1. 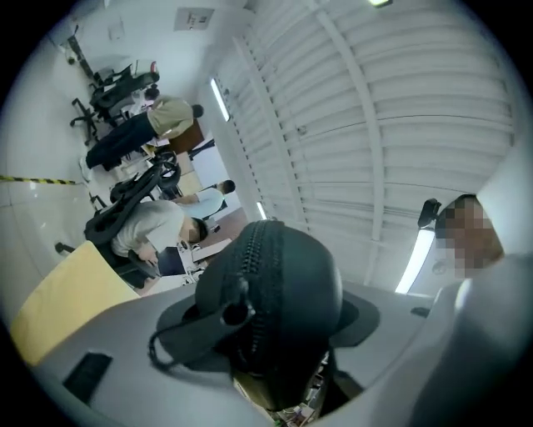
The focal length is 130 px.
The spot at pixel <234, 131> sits three hundred eighteen centimetres from the camera.
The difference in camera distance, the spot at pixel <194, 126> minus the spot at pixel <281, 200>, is one hundred thirteen centimetres.
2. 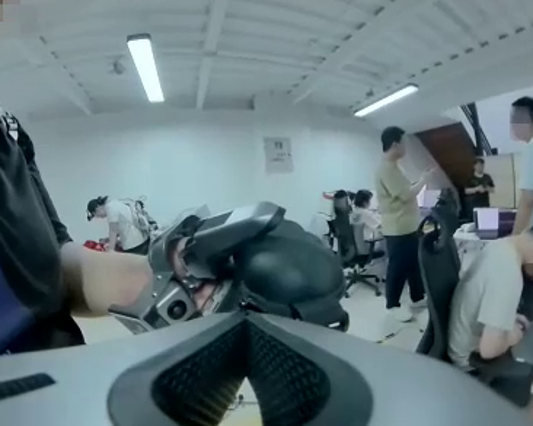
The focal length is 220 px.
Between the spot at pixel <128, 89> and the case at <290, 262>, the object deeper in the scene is the spot at pixel <128, 89>.
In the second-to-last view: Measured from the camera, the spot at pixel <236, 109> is two hundred sixty-five centimetres away.
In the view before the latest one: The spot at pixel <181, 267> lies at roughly one hundred five centimetres from the camera.
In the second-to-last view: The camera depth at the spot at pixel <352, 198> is one hundred seventy-seven centimetres.
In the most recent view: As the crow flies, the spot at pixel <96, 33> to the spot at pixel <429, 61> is four hundred fifteen centimetres.
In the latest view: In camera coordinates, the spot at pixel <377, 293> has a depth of two hundred forty-five centimetres.
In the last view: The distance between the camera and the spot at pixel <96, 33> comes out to one hundred forty-five centimetres.
